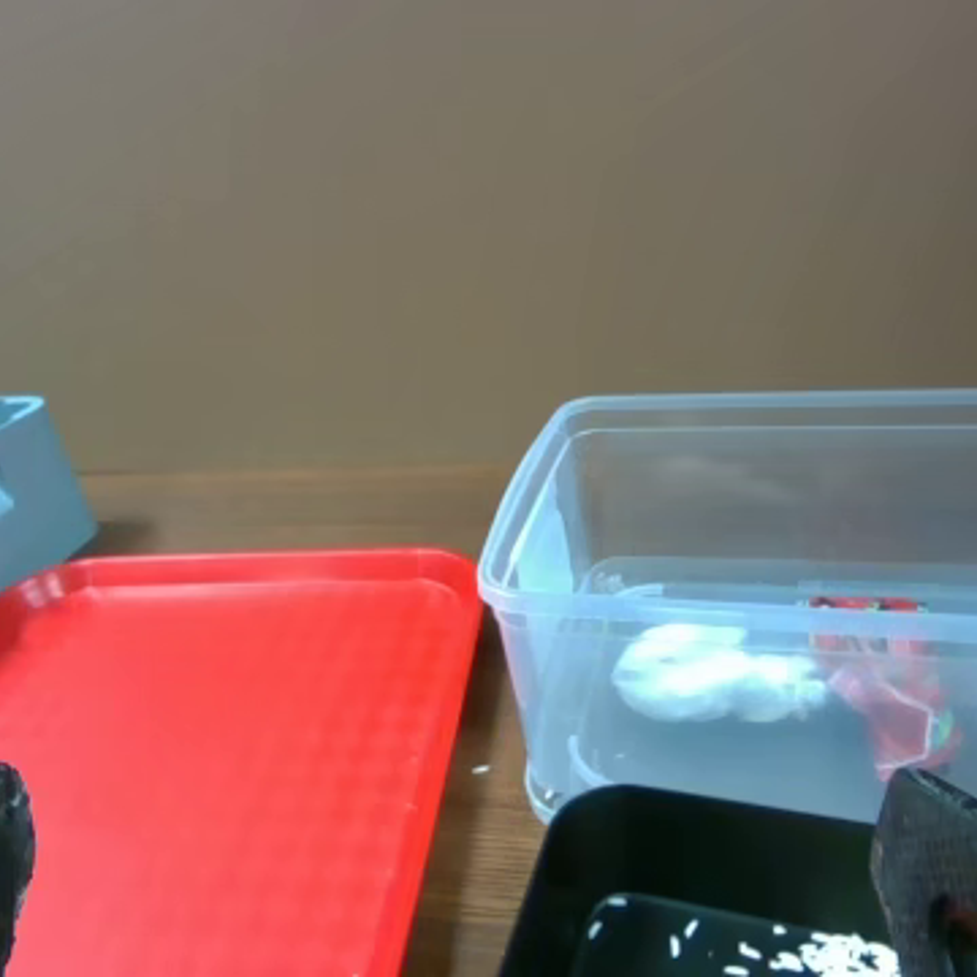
Along the approach vector, what's the offset from the TCP to the red tray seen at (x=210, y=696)?
(A) 38.5 cm (B) 26.9 cm
Answer: B
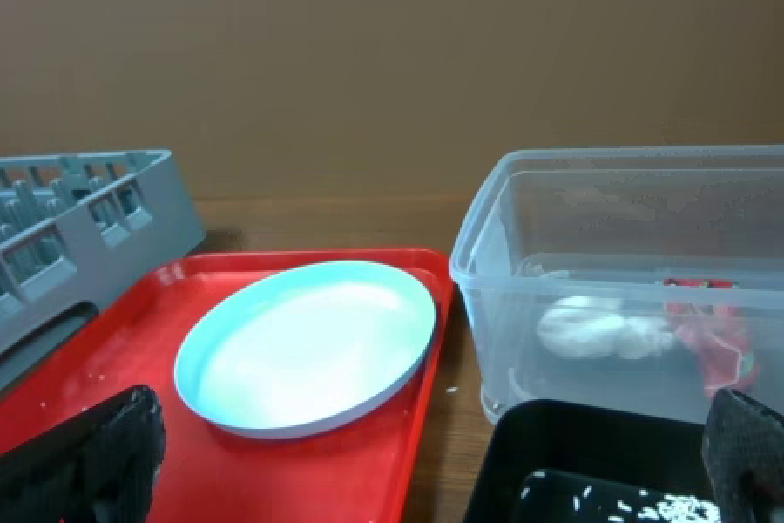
Along the approach vector, what's the offset from the TCP to the red tray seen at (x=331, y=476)?
(A) 29.3 cm (B) 14.7 cm
Answer: B
